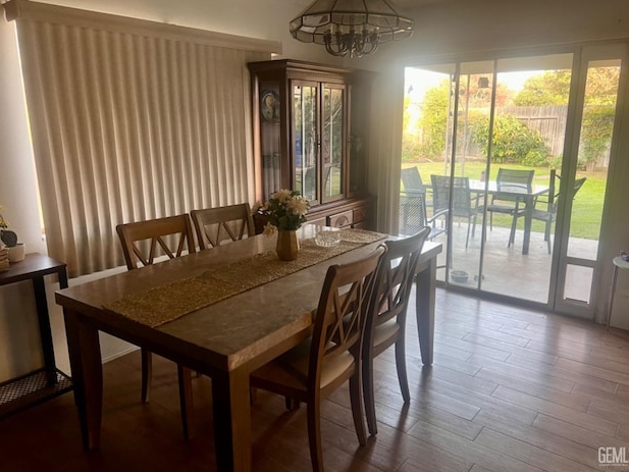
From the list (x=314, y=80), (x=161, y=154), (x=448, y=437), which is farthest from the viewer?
(x=314, y=80)

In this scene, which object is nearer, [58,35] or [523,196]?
[58,35]

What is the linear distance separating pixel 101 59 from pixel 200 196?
3.53 ft

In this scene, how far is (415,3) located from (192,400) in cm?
341

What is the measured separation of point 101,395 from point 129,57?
1.90 meters

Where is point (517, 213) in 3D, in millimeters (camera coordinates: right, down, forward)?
(1706, -189, 3881)

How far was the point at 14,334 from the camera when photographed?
2.55 m

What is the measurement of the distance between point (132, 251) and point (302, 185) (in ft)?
5.30

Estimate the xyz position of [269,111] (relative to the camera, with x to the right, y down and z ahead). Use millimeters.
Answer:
(-344, -953, 3520)

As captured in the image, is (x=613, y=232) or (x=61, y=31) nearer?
(x=61, y=31)

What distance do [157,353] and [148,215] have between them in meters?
1.52

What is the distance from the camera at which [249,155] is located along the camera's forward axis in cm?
361

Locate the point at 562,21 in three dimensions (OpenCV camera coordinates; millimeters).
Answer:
(1766, -1527, 3281)

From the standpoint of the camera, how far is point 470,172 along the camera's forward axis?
3998 mm

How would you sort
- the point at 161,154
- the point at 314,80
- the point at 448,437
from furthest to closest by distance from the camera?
the point at 314,80, the point at 161,154, the point at 448,437

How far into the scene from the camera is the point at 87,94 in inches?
101

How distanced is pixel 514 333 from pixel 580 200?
3.74 feet

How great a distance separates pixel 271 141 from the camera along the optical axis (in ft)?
11.8

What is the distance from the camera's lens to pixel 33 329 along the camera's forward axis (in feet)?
8.60

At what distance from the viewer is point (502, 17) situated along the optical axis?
3507 mm

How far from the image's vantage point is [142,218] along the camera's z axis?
2.94m

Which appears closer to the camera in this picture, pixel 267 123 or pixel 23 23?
pixel 23 23

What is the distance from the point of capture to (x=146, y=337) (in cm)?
165
